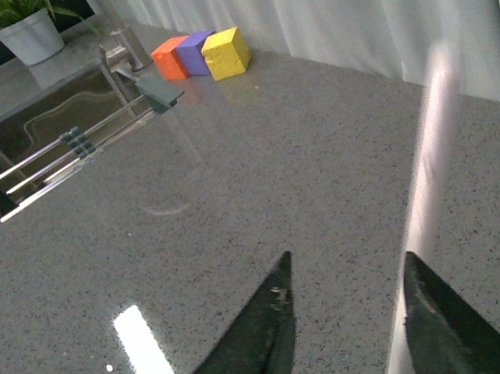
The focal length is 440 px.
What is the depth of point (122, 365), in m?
0.350
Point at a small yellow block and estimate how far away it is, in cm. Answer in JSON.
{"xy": [227, 53], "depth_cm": 70.2}
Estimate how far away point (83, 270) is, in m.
0.464
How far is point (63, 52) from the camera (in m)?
1.252
